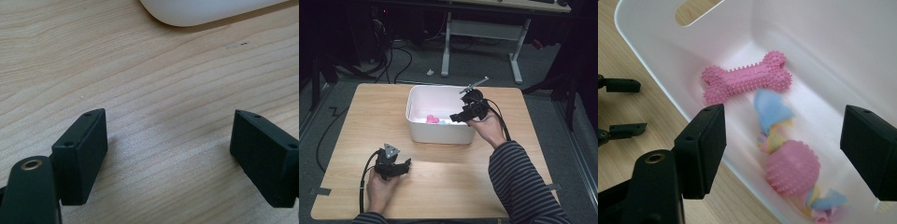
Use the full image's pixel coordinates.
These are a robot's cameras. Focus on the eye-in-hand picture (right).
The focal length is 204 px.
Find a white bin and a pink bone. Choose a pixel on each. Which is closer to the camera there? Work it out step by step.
White bin: at (895, 56), depth ~ 19.3 cm
Pink bone: at (745, 77), depth ~ 26.1 cm
Compare the depths: 19.3 < 26.1
Answer: white bin
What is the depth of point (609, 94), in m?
0.307
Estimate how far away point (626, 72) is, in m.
0.318
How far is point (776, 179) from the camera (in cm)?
22.1
